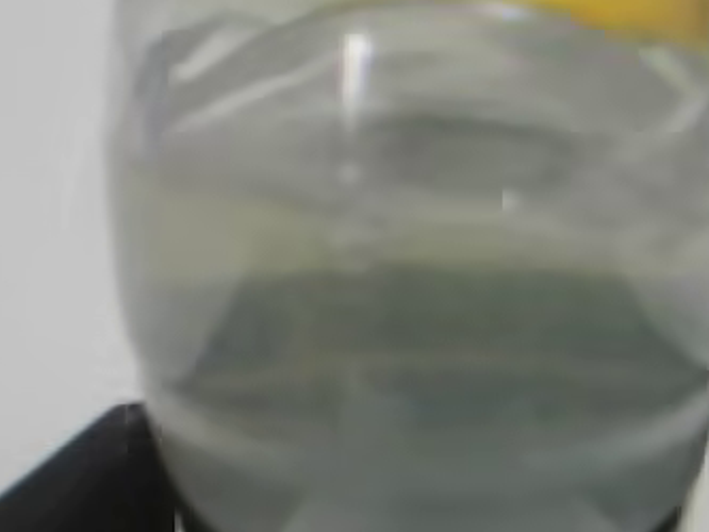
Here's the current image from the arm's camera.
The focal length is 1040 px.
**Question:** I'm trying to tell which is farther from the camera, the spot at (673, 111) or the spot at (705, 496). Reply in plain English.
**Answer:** Out of the spot at (673, 111) and the spot at (705, 496), the one further from the camera is the spot at (673, 111).

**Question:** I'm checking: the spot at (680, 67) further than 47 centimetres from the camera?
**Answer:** No.

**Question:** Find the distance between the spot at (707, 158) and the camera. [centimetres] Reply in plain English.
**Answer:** The spot at (707, 158) lies at roughly 27 centimetres from the camera.

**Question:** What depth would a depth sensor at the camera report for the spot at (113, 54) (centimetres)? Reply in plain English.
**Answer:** The image puts the spot at (113, 54) at a depth of 32 centimetres.

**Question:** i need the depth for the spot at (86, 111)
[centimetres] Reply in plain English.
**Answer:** As far as I can tell, the spot at (86, 111) is 30 centimetres from the camera.

